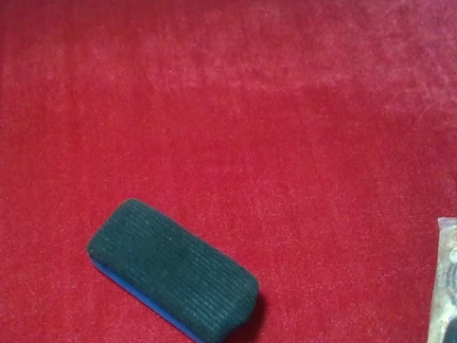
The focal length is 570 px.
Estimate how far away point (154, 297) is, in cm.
36.9
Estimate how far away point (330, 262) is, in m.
0.410
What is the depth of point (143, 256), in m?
0.378
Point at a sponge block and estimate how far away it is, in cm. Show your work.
Location: (173, 273)
Endpoints: (107, 221), (244, 323)
Size in pixels = √((244 - 107)² + (323 - 221)²) = 171 px
Real size ≈ 11.5 cm
Depth = focal length · real size / size in pixels = 570 · 11.5 / 171 = 38.3 cm
